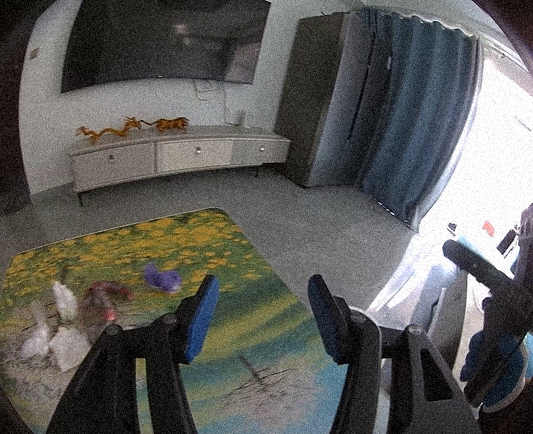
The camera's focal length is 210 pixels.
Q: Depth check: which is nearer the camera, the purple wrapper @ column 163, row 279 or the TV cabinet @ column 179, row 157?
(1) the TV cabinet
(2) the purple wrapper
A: 2
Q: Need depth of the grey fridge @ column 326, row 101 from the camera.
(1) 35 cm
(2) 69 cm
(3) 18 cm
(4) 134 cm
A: 4
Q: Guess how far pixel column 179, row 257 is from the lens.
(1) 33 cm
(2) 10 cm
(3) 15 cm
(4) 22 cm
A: 1
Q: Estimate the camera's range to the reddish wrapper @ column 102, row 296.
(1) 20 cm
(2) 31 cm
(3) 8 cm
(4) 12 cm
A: 1
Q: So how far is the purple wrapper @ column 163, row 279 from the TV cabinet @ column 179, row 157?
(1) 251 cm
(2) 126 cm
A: 2
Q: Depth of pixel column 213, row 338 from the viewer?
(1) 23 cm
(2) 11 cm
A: 1
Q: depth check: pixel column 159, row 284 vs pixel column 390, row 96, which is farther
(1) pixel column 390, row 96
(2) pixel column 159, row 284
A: 1
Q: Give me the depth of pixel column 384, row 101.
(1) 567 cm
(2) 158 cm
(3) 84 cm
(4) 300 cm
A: 2
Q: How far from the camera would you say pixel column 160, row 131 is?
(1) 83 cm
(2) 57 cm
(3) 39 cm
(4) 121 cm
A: 4
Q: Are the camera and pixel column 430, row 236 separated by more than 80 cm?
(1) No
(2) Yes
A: 2
